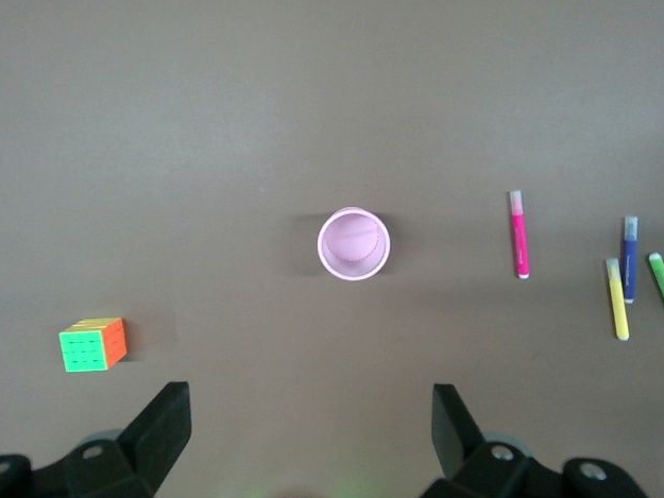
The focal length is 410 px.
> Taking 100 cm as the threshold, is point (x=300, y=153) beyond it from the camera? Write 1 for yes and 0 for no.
0
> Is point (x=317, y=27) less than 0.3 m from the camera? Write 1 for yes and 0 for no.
0
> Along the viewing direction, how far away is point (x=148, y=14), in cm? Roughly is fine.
56 cm.
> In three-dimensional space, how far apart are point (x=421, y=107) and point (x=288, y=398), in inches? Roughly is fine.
19 in.
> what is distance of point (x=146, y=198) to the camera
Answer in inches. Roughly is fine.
24 in.
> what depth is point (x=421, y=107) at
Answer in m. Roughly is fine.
0.58 m.
